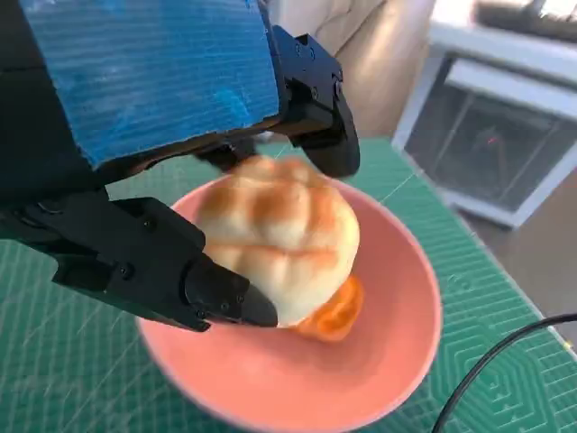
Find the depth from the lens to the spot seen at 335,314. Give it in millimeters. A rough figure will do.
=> About 257mm from the camera.
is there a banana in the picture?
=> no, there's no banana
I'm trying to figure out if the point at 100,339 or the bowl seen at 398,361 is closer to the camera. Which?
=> That's the bowl seen at 398,361.
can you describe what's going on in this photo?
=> a black gripper with blue tape on it is holding a bread roll over a pink dish on a green patterned surface.
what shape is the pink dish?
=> round
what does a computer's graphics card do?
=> it handles the work of drawing images and video for the screen.
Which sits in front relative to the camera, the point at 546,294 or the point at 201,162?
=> The point at 201,162 is the nearer one.
